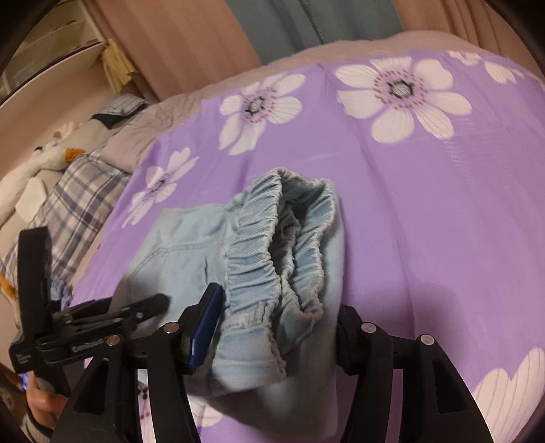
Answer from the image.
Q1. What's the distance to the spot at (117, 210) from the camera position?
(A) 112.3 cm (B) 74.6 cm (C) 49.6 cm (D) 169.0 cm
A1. C

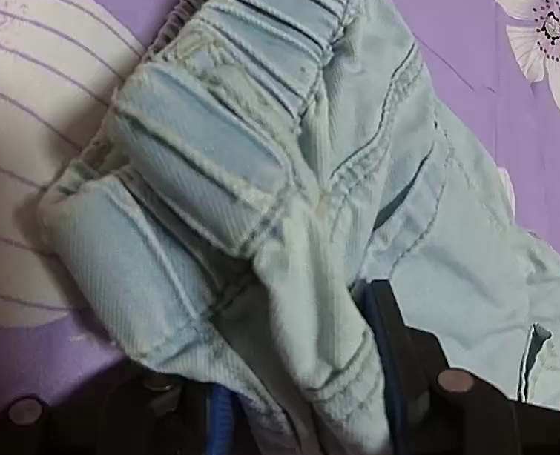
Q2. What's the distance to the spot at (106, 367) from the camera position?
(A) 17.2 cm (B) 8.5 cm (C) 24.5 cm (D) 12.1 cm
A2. B

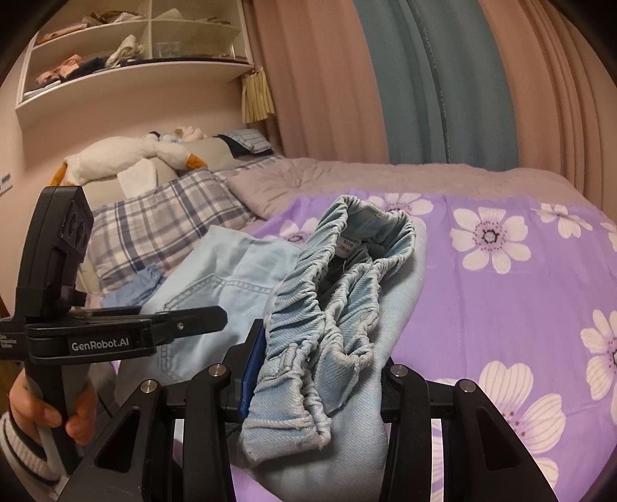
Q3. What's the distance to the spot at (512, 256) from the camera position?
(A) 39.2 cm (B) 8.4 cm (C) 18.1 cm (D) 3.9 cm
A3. A

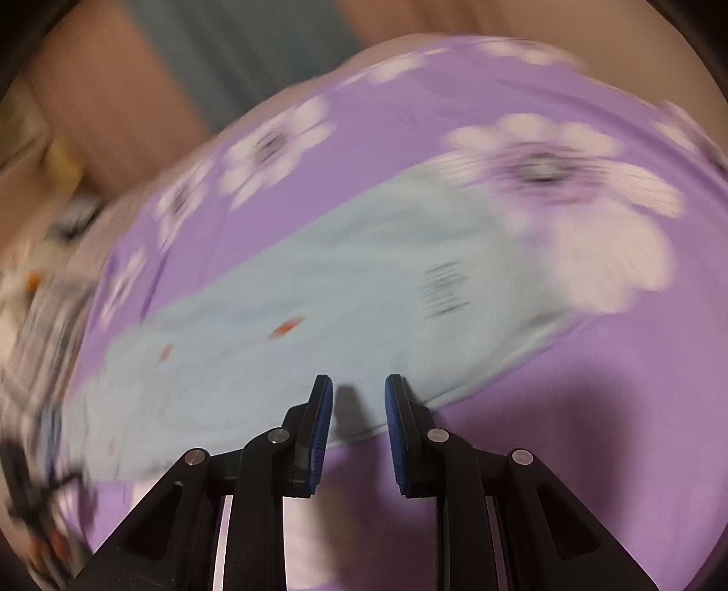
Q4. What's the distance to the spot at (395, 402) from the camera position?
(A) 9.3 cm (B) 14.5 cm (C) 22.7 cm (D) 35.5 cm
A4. A

